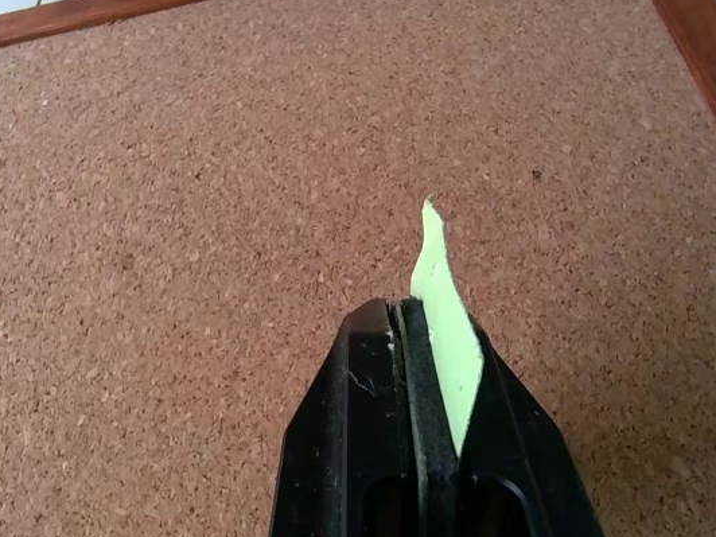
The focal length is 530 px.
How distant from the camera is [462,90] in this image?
179 millimetres

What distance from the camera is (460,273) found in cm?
15.1

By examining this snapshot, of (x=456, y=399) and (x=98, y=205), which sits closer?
(x=456, y=399)

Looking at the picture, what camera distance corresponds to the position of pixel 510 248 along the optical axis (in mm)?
151

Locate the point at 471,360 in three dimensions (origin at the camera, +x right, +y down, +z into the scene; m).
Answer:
(0.015, 0.012, 0.069)

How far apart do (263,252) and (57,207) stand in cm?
8.0

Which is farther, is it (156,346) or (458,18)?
(458,18)

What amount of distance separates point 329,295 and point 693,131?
0.391 feet

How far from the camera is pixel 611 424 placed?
0.419 feet

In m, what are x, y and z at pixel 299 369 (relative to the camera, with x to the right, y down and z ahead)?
(-0.016, 0.028, 0.146)

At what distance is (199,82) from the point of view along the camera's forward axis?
19.9 cm

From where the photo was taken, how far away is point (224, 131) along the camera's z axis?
0.614 feet

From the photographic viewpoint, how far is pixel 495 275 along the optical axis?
0.488ft

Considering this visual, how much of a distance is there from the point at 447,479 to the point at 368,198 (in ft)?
0.381

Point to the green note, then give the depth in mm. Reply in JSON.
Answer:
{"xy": [443, 316], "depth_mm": 78}

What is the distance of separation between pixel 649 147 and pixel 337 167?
9.5cm

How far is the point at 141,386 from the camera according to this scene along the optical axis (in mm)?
150

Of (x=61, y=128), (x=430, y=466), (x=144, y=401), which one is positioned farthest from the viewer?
(x=61, y=128)
